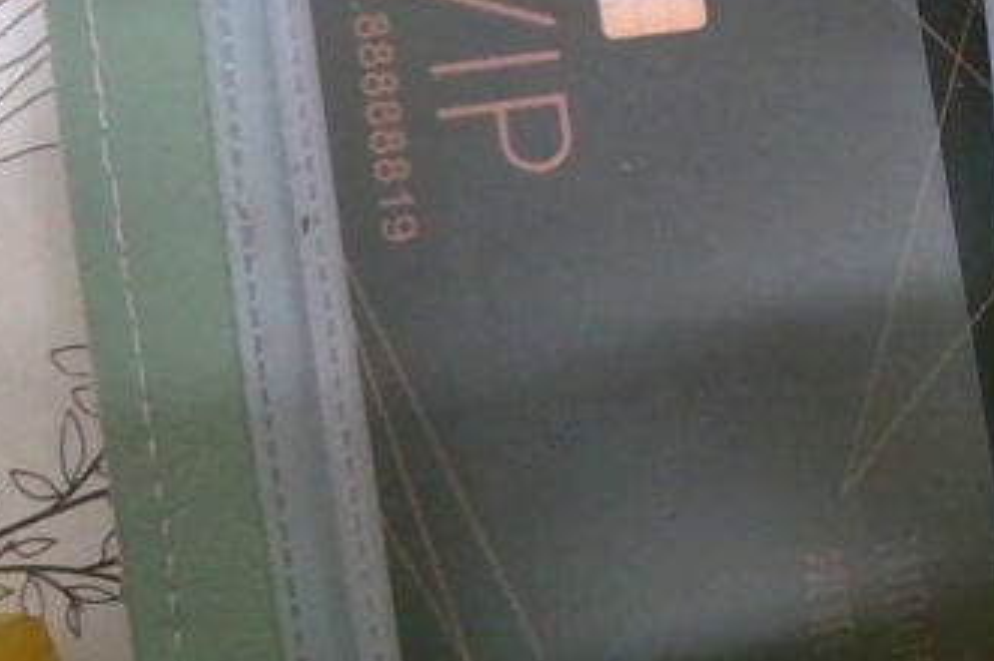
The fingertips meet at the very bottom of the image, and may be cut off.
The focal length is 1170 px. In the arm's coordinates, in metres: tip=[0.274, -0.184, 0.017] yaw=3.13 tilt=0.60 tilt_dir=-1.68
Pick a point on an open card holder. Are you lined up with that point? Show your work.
Open card holder: at (124, 410)
Spot straight below the gripper: (636, 658)
Offset right in the picture ≈ -0.040 m
Offset up in the picture ≈ 0.021 m
Picture right, in the arm's axes = (cos(yaw), sin(yaw)) = (cos(3.13), sin(3.13)) = (-1.000, 0.012)
Picture up, in the arm's axes = (-sin(yaw), cos(yaw)) = (-0.012, -1.000)
Move = offset right × picture right + offset up × picture up = -0.040 × (-1.000, 0.012) + 0.021 × (-0.012, -1.000) = (0.040, -0.021) m
New position = tip + move = (0.274, -0.184) + (0.040, -0.021) = (0.314, -0.205) m
Distance to move = √(0.040² + (-0.021)²) = 0.045 m
Lined up (within 0.02 m)? 0.045 ≥ 0.02, so no
